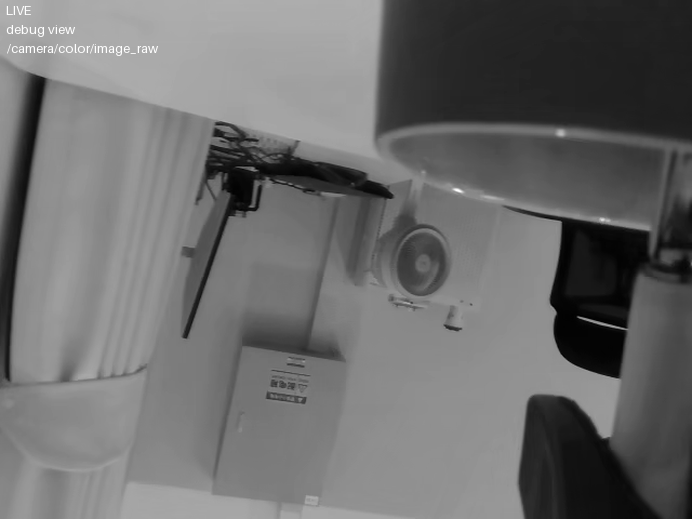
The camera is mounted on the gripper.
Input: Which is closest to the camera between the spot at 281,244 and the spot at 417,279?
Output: the spot at 417,279
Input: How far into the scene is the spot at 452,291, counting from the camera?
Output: 2.60m
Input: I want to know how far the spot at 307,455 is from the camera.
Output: 2.78m
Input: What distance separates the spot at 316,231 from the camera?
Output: 2.80m
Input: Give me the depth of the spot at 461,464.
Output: 2.92m
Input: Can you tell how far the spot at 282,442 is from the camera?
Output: 2.75m
